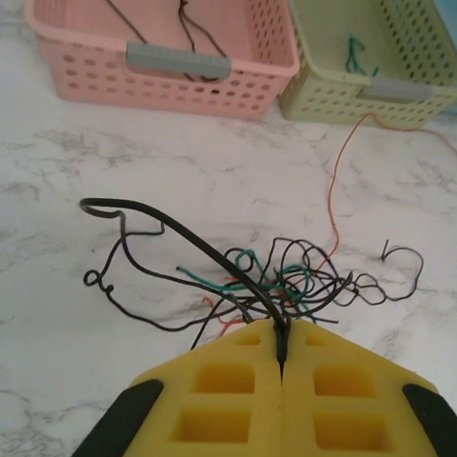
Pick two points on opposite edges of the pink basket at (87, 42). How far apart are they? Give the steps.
Real size ≈ 20.2 cm
Opposite edges: (46, 59), (297, 59)
Apparent size = 297 - 46 = 251 px
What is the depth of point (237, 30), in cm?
43.3
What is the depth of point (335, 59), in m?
0.475
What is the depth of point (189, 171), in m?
0.345
